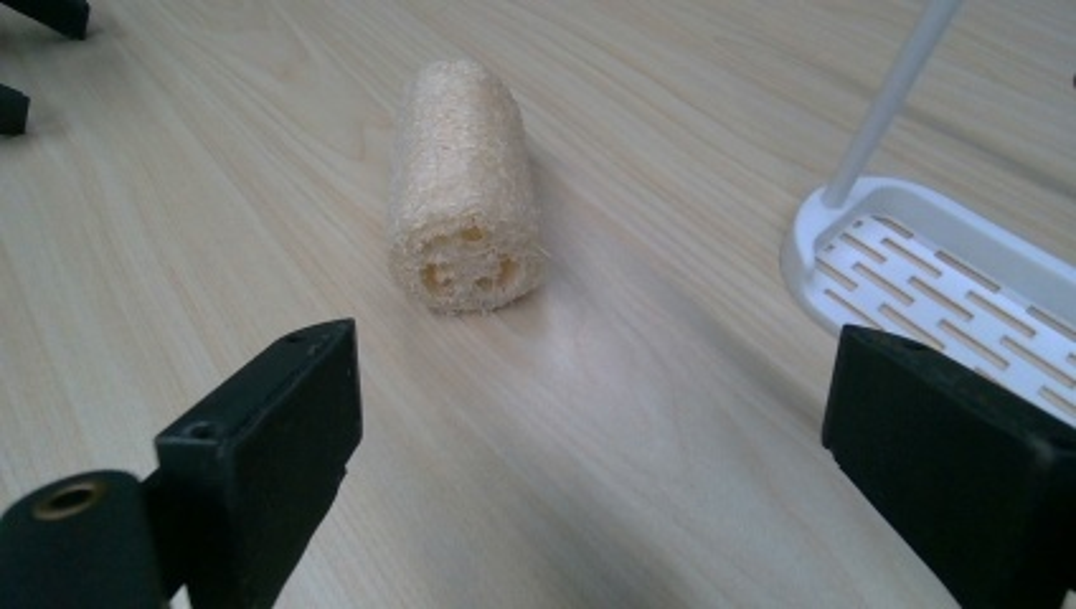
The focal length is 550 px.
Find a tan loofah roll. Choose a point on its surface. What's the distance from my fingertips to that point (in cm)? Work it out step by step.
Where the fingertips would meet: at (580, 336), depth ≈ 11.2 cm
Tan loofah roll: at (465, 255), depth ≈ 16.5 cm
Ahead = object depth - fingertip depth = 16.5 - 11.2 = 5.3 cm
Right of the fingertips ≈ -3.0 cm
Down from the fingertips ≈ -2.1 cm
Distance = √(ahead² + right² + down²) = √(5.3² + (-3.0)² + (-2.1)²) = 6.4 cm
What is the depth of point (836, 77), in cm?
26.3
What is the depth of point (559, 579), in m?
0.14
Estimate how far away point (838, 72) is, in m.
0.26
